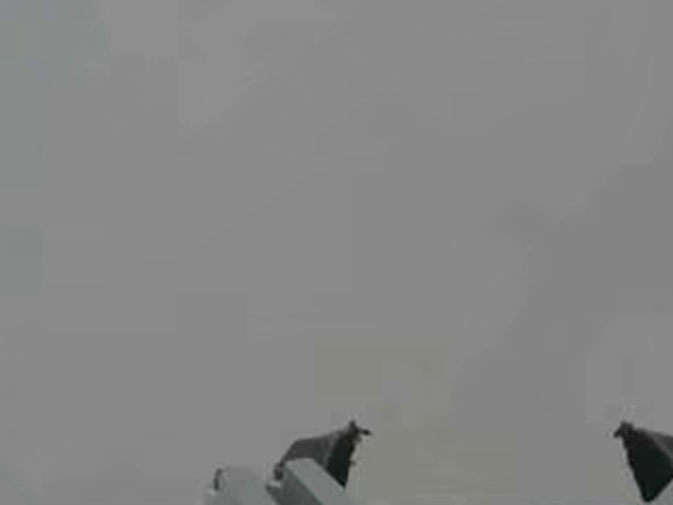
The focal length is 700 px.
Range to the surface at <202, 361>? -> 70.1 cm
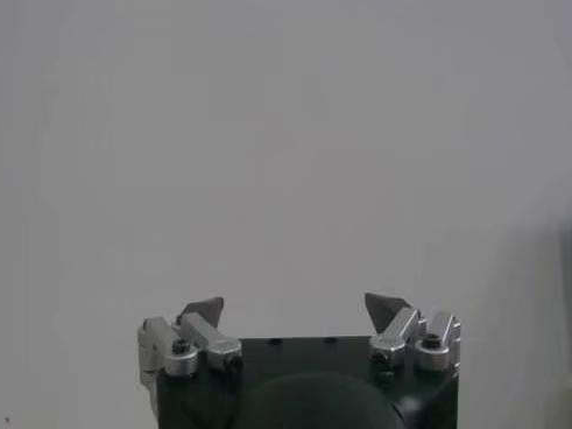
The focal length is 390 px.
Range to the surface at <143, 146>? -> 55.3 cm
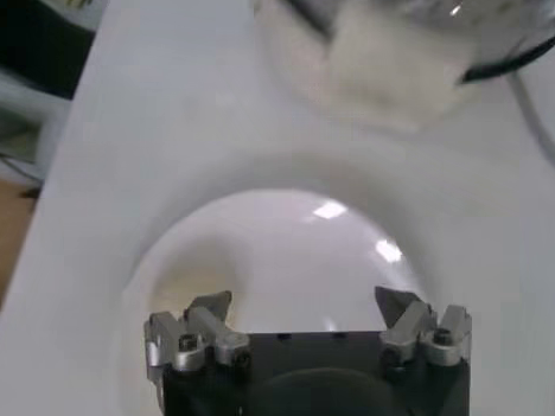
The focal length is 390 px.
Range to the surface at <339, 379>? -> 13.6 cm
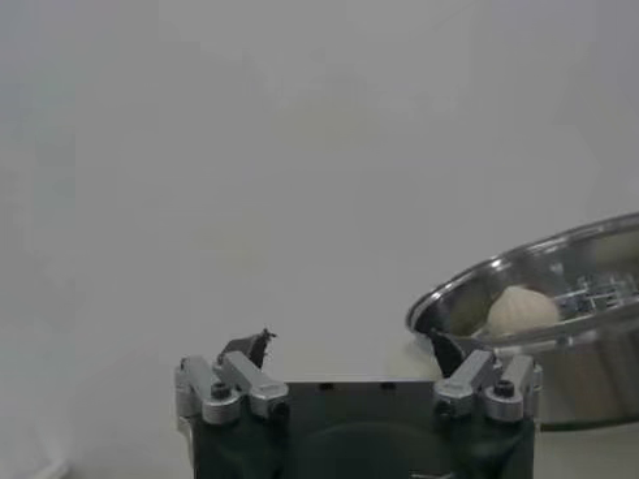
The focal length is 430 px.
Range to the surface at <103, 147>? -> 65.3 cm
